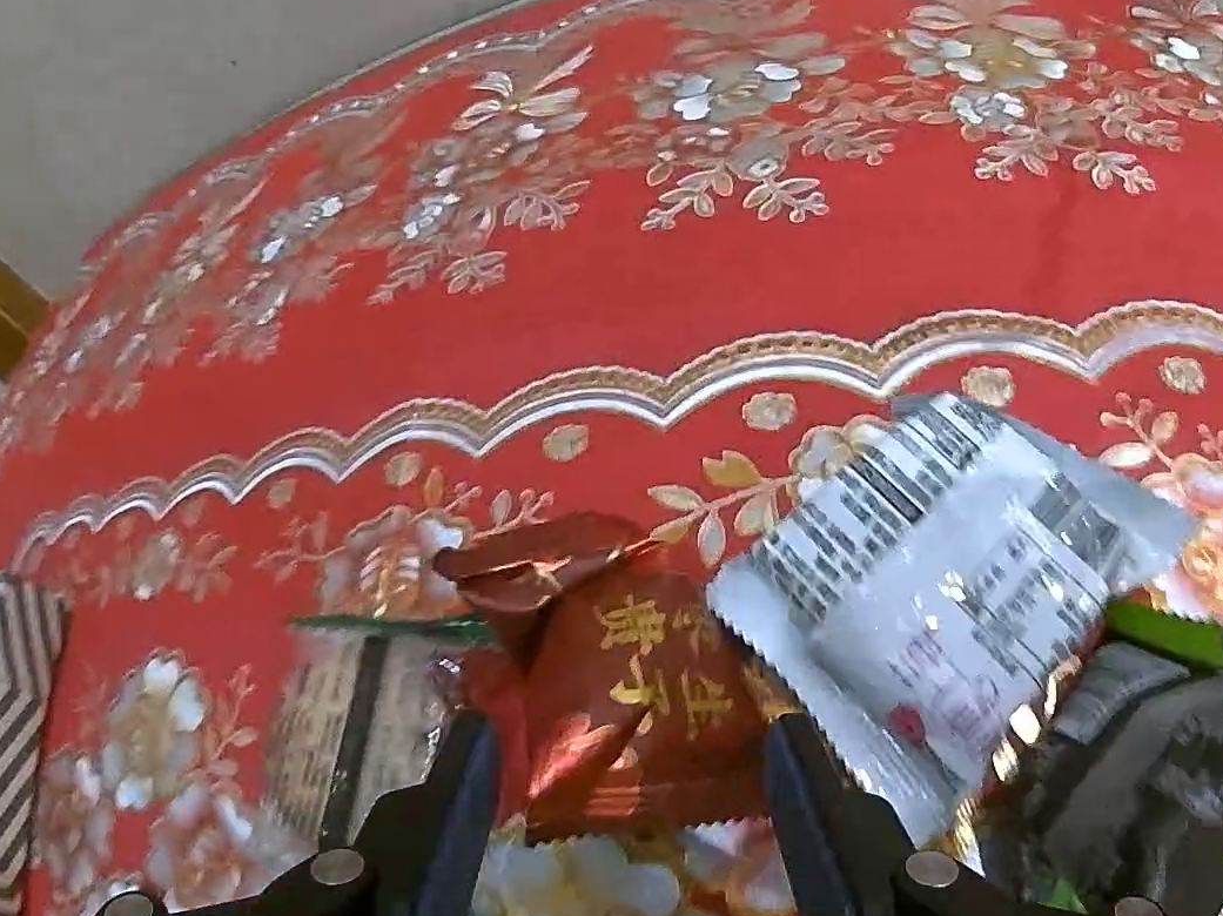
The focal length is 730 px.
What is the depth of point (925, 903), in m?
0.069
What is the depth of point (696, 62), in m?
0.239
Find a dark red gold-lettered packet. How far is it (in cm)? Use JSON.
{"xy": [640, 718], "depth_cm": 11.1}
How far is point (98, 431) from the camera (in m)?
0.291
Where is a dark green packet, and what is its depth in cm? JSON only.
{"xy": [1189, 734], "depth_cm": 7.4}
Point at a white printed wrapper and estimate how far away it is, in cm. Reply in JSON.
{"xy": [921, 601], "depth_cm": 11.3}
